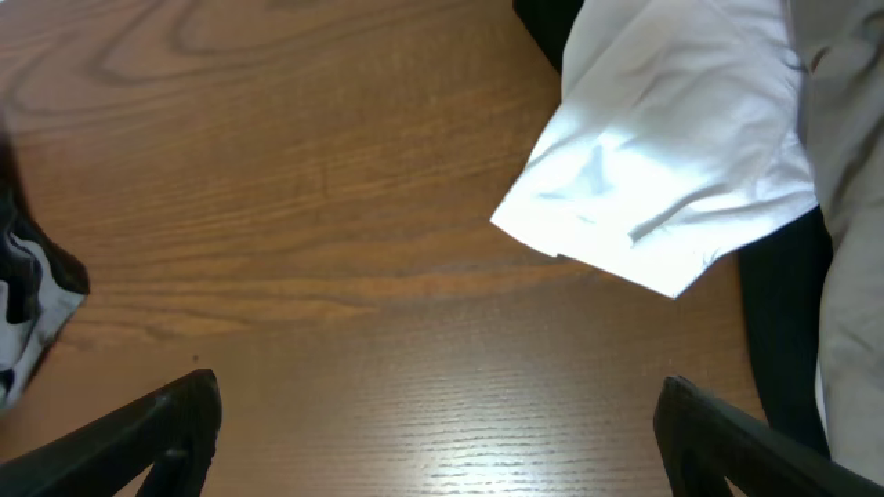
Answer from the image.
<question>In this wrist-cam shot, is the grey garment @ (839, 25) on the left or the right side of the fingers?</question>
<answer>right</answer>
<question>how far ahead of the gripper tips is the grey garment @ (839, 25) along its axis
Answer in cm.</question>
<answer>about 15.6 centimetres</answer>
